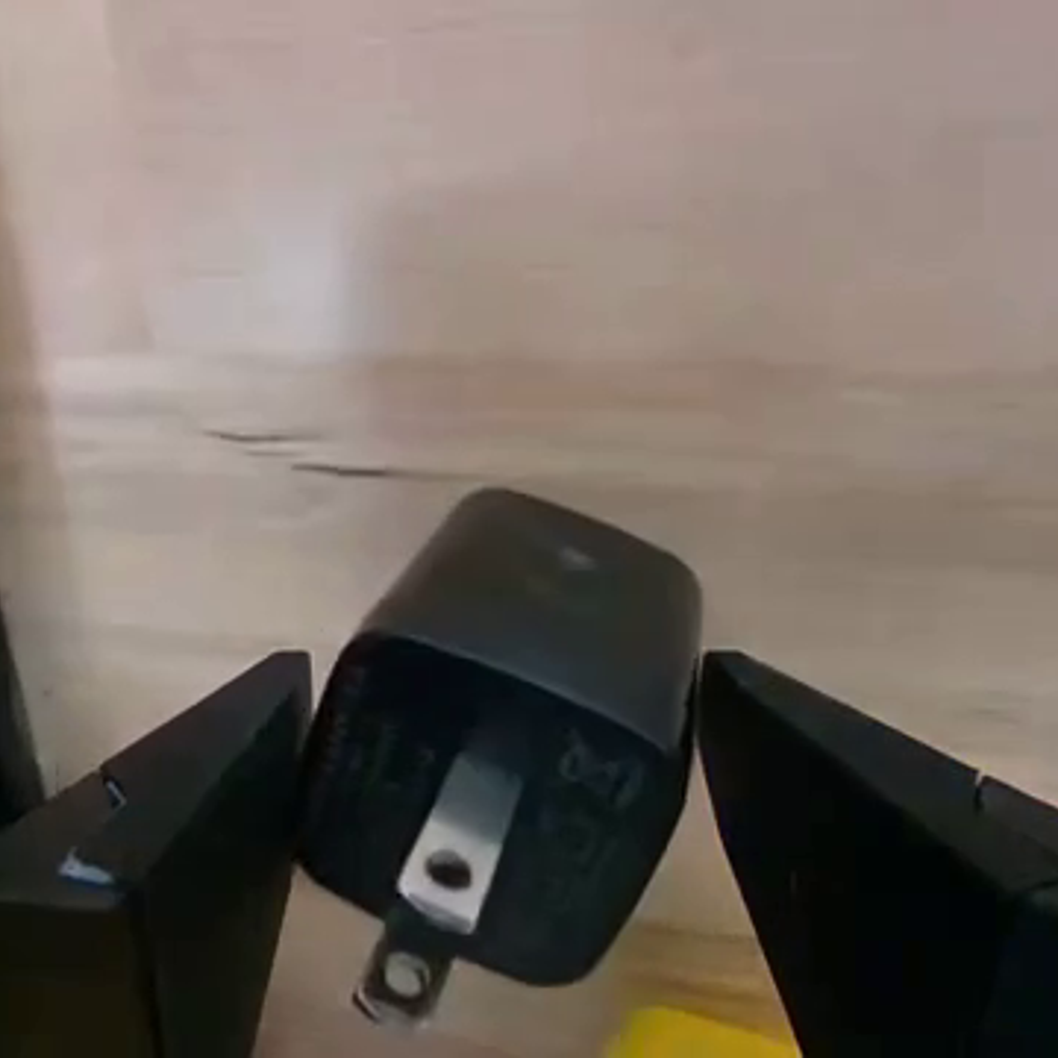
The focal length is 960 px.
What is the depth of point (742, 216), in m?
0.097
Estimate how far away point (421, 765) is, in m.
0.087
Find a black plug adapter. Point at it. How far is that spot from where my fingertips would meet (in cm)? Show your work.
Where the fingertips would meet: at (526, 704), depth ≈ 11.0 cm
Black plug adapter: at (501, 739), depth ≈ 8.5 cm
Ahead = object depth - fingertip depth = 8.5 - 11.0 = -2.5 cm
Right of the fingertips ≈ -0.5 cm
Down from the fingertips ≈ -0.1 cm
Total distance = √(ahead² + right² + down²) = √((-2.5)² + (-0.5)² + (-0.1)²) = 2.6 cm
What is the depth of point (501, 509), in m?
0.109
